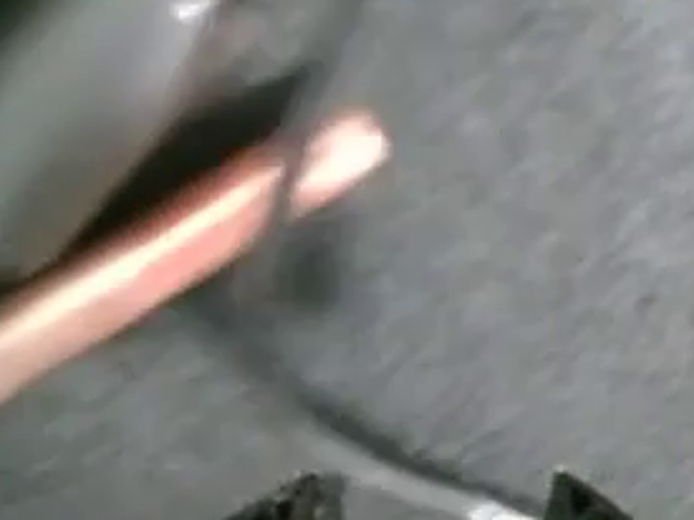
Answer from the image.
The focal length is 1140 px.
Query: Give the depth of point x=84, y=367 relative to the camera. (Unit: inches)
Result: The depth is 6.2 in.
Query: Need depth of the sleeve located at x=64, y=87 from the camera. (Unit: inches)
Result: Looks like 4.6 in.
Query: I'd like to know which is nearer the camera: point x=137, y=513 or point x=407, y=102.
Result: That would be point x=407, y=102.
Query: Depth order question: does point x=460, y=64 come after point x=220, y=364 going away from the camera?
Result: no
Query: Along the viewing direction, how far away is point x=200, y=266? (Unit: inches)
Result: Roughly 5.4 in.
